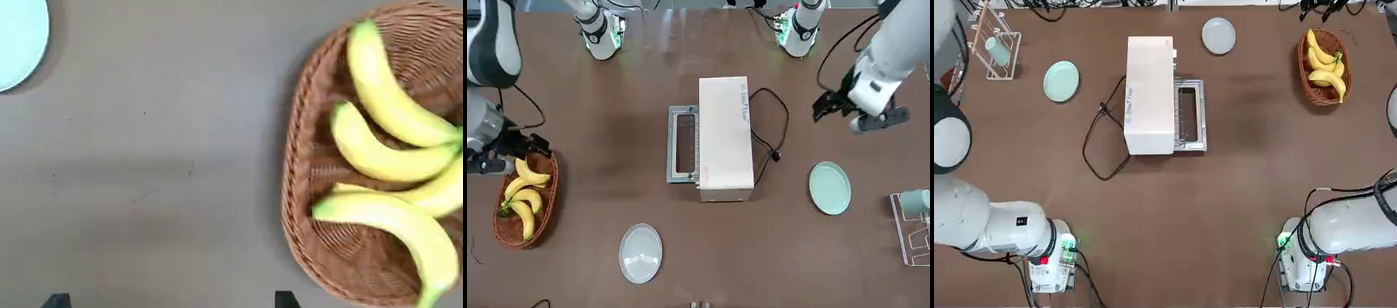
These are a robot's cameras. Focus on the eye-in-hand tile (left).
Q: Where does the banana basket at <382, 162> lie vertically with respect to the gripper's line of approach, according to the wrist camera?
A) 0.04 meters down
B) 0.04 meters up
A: B
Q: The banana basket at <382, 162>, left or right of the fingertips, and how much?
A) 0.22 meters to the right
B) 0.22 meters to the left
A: A
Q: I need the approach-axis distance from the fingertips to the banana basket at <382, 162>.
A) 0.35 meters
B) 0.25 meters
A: B
